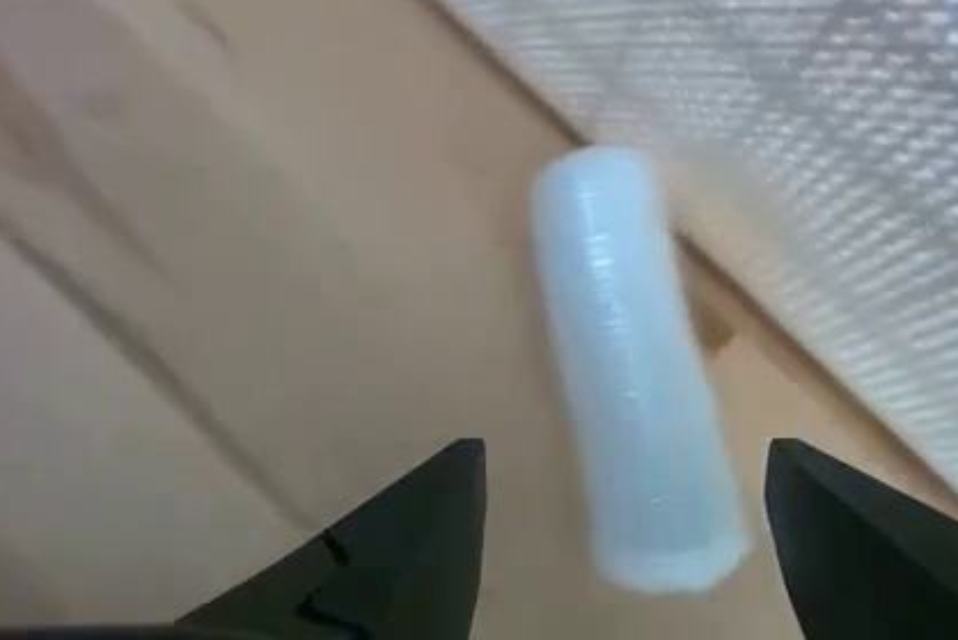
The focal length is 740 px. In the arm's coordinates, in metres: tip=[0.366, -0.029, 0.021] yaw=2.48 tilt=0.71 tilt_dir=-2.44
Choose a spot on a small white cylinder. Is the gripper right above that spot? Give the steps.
Small white cylinder: pixel (633, 368)
Going straight down, the gripper lands at: (614, 505)
Gap right in the picture: about 0.002 m
Gap up in the picture: about 0.023 m
Picture right, in the arm's axes = (cos(yaw), sin(yaw)) = (cos(2.48), sin(2.48)) = (-0.789, 0.614)
Picture up, in the arm's axes = (-sin(yaw), cos(yaw)) = (-0.614, -0.789)
Move = gap right * picture right + gap up * picture up = 0.002 * (-0.789, 0.614) + 0.023 * (-0.614, -0.789) = (-0.016, -0.017) m
New position = tip + move = (0.366, -0.029) + (-0.016, -0.017) = (0.350, -0.046) m
Distance to move = sqrt((-0.016)^2 + (-0.017)^2) = 0.023 m
Lined up (within 0.02 m)? 0.023 >= 0.02, so no
